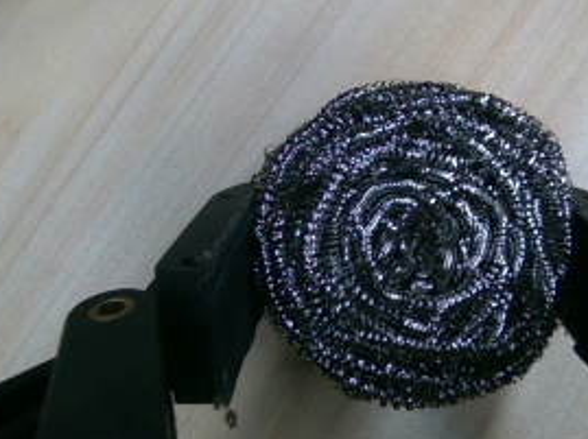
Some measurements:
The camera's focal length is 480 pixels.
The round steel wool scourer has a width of 53 mm.
